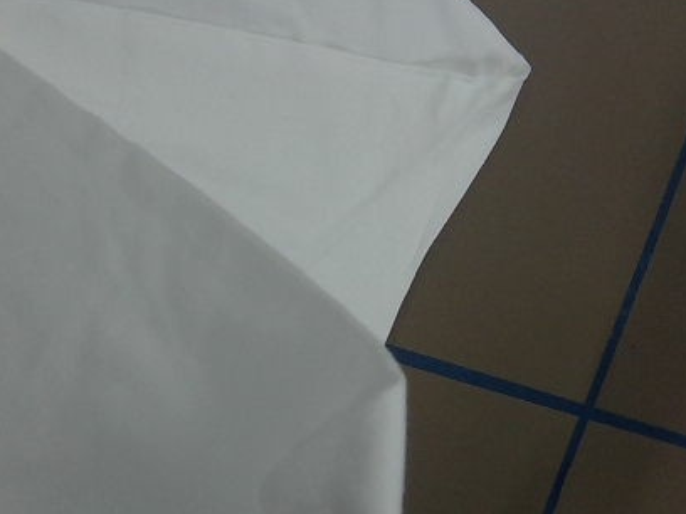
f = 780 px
<question>camera to the point at (374, 358) distance pls
In millimetres, please. Leave out the unit.</question>
<answer>218</answer>
<question>Tell me if the point at (337, 78) is beyond 300mm from the camera. True or false?</question>
<answer>True.</answer>
<question>Find the depth of the point at (266, 373). In millimetres, please. Leave out the unit.</question>
<answer>235</answer>
<question>Distance of the point at (83, 89) from the lens (millimetres)? Leave out the unit.</question>
<answer>385</answer>
